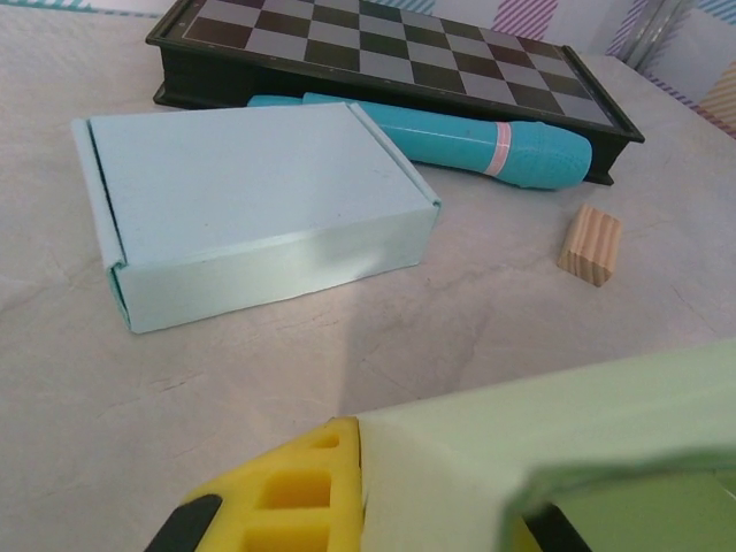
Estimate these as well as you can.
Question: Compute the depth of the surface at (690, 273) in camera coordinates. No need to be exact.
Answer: approximately 31 cm

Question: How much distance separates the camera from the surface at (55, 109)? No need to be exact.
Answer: approximately 28 cm

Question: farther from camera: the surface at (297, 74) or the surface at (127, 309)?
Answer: the surface at (297, 74)

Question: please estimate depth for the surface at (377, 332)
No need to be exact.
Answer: approximately 22 cm

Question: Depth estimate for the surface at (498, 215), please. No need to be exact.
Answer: approximately 30 cm

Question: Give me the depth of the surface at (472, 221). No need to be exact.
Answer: approximately 29 cm

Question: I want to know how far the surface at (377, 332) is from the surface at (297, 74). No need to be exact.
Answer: approximately 19 cm

